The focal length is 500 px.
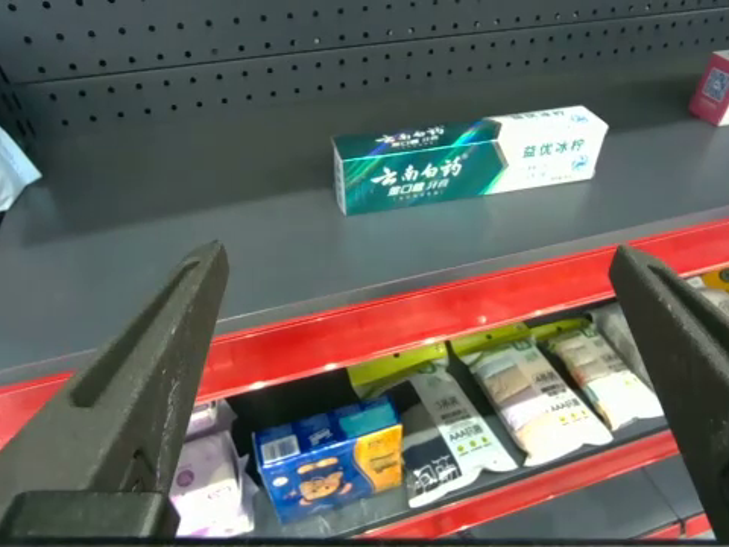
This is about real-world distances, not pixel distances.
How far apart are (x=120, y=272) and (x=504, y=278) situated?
10.47 inches

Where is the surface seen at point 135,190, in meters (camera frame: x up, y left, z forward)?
(0.070, 0.193, 0.432)

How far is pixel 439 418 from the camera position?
67.3 centimetres

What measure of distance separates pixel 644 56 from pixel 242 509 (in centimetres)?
74.4

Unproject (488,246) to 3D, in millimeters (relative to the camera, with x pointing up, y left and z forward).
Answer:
(19, -90, 353)

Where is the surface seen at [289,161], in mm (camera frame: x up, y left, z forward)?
(101, 66, 455)

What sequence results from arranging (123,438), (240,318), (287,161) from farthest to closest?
(287,161)
(240,318)
(123,438)

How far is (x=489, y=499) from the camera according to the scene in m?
0.632

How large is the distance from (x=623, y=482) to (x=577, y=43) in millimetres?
900

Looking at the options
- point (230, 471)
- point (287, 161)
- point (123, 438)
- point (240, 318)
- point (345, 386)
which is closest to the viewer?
point (123, 438)

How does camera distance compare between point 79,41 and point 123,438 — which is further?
point 79,41

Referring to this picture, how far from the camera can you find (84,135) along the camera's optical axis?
0.516 meters

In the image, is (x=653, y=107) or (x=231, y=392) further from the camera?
(x=653, y=107)

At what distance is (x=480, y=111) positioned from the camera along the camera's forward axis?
52.1 cm

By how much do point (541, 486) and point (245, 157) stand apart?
0.561m

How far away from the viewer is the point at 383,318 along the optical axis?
1.075 ft

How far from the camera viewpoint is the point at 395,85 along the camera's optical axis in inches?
22.13

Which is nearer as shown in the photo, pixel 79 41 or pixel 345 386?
pixel 79 41

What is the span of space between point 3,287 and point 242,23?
0.314 metres

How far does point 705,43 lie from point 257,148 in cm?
59.8

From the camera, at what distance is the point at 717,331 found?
9.3 centimetres

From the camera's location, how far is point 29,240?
0.388 metres

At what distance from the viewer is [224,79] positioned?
1.696 feet
